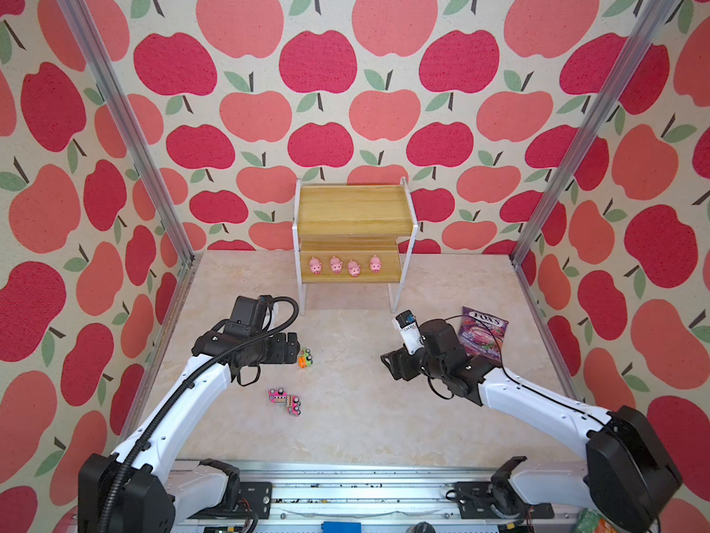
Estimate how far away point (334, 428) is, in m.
0.860
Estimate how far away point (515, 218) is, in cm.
115.3
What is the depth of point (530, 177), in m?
1.040
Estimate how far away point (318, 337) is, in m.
1.030
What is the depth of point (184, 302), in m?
1.121
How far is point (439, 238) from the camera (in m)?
1.226
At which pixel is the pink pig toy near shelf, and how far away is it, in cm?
(375, 263), 96.3 cm
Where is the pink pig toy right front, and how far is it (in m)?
(335, 264), 0.959 m
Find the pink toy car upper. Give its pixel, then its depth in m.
(279, 397), 0.882 m
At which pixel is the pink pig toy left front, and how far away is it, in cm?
(315, 265), 95.8 cm
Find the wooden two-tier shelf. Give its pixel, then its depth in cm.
(357, 233), 82.3 cm
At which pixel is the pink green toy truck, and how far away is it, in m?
(293, 402), 0.874 m
